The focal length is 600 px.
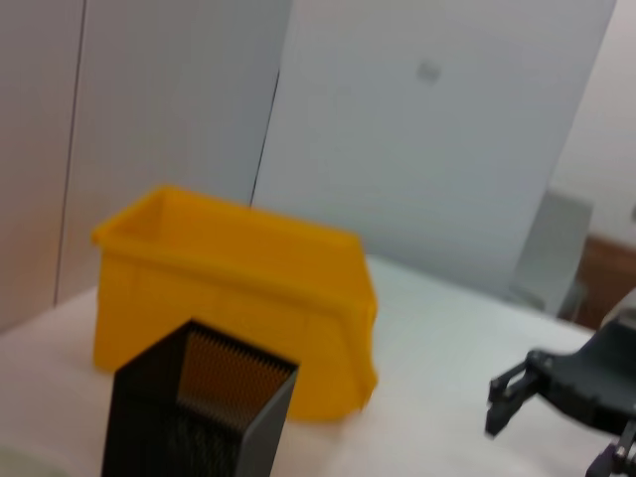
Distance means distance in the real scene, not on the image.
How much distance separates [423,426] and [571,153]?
245.9 centimetres

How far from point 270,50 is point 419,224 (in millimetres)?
325

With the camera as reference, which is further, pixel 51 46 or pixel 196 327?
pixel 51 46

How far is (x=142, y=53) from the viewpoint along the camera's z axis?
543 millimetres

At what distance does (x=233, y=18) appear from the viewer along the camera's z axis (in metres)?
0.69

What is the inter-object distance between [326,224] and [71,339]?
48.1 centimetres

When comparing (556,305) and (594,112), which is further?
(594,112)

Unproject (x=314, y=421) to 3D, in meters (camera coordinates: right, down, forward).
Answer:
(0.002, 0.142, 0.477)

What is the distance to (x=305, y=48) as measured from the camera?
842mm

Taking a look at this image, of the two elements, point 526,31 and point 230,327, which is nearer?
point 230,327

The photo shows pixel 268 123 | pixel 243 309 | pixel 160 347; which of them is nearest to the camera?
pixel 160 347

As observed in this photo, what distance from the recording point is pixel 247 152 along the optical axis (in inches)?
33.34

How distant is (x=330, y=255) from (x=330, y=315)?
0.13 m

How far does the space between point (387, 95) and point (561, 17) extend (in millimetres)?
239

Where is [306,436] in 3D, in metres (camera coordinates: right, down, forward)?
(-0.004, 0.148, 0.458)

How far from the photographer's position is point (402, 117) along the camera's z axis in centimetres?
85.0

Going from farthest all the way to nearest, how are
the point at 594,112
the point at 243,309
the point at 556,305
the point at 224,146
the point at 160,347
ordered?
the point at 594,112
the point at 556,305
the point at 224,146
the point at 243,309
the point at 160,347

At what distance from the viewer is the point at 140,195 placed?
2.021 feet

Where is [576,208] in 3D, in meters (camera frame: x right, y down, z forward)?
(0.706, -0.087, 1.626)

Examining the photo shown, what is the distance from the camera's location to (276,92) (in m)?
0.87

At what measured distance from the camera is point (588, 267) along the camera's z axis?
2470mm

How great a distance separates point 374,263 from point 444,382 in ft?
0.91

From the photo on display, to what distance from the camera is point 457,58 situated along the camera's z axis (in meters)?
0.81
